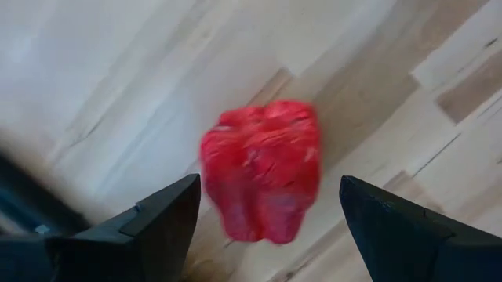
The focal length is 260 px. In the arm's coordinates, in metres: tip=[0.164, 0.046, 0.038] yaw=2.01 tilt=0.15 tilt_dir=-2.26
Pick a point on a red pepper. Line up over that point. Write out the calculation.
Red pepper: at (263, 168)
Where the gripper would land: (276, 187)
Gap right in the picture ≈ -0.006 m
Gap up in the picture ≈ 0.009 m
Picture right, in the arm's axes = (cos(yaw), sin(yaw)) = (cos(2.01), sin(2.01)) = (-0.425, 0.905)
Picture up, in the arm's axes = (-sin(yaw), cos(yaw)) = (-0.905, -0.425)
Move = gap right × picture right + gap up × picture up = -0.006 × (-0.425, 0.905) + 0.009 × (-0.905, -0.425) = (-0.006, -0.009) m
Goal = tip + move = (0.164, 0.046) + (-0.006, -0.009) = (0.158, 0.037) m
Length of the move = √((-0.006)² + (-0.009)²) = 0.011 m
Already lined up (within 0.02 m)? 0.011 < 0.02, so yes
